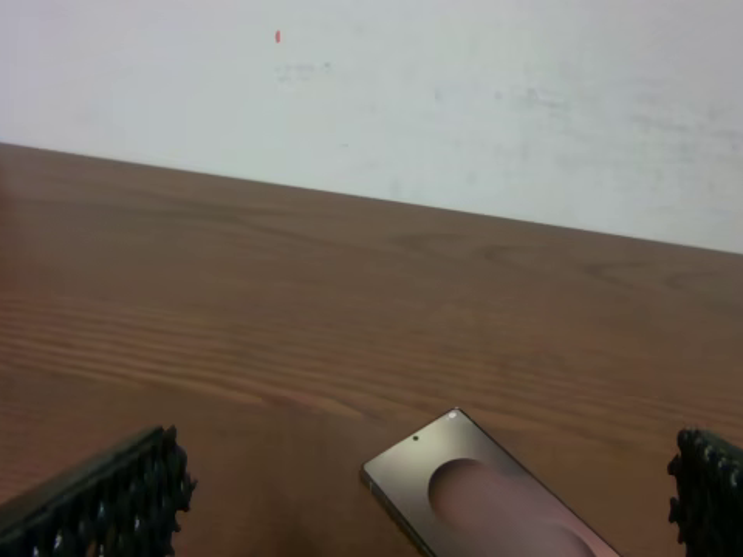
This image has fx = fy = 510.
Prompt: What distance along the pointing axis separates the jaws from the phone?
Response: 4.5 inches

Prompt: Exercise: find the lateral displacement from the fingertips to the phone.
Response: 0.7 inches right

Prompt: For the gripper to line up with the phone, what vertical move in the gripper's own frame is needed?
Response: 6.0 inches down

